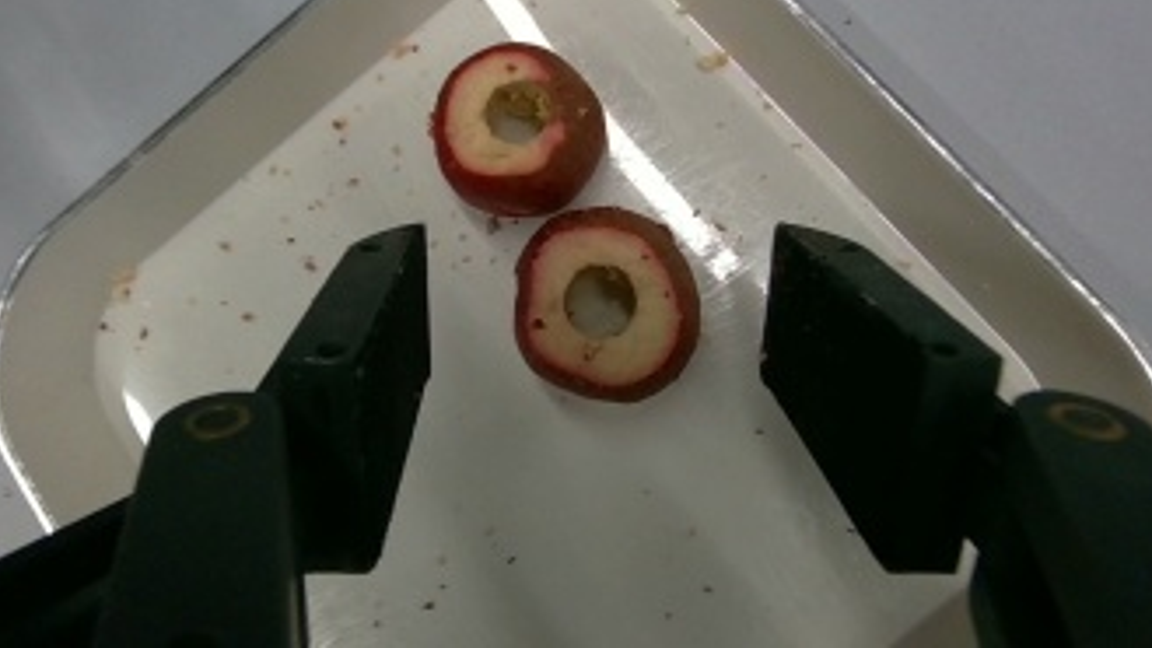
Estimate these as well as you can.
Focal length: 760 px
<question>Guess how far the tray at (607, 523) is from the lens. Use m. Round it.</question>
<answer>Close to 0.13 m.</answer>
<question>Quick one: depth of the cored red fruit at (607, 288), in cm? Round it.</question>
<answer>It's about 12 cm away.</answer>
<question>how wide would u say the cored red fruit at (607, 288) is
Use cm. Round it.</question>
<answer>I'd put it at 3 cm.</answer>
